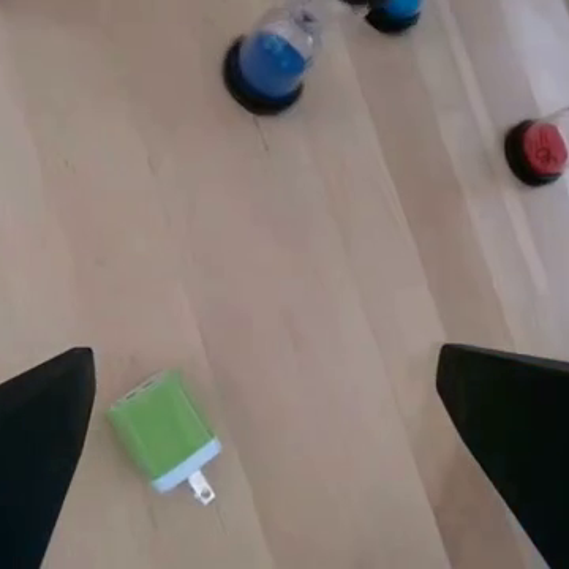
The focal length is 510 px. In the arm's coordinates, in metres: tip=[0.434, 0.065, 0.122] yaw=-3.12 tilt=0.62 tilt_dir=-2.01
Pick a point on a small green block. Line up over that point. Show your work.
Small green block: at (160, 430)
Where the gripper would land: (171, 375)
Error right in the image ≈ -0.004 m
Error up in the image ≈ -0.022 m
Image right, in the arm's axes = (cos(yaw), sin(yaw)) = (cos(-3.12), sin(-3.12)) = (-1.000, -0.022)
Image up, in the arm's axes = (-sin(yaw), cos(yaw)) = (0.022, -1.000)
Move = error right * image right + error up * image up = -0.004 * (-1.000, -0.022) + (-0.022) * (0.022, -1.000) = (0.004, 0.022) m
New position = tip + move = (0.434, 0.065) + (0.004, 0.022) = (0.438, 0.087) m
Length of the move = sqrt(0.004^2 + 0.022^2) = 0.022 m
Lined up to begin with (within 0.02 m)? 0.022 >= 0.02, so no
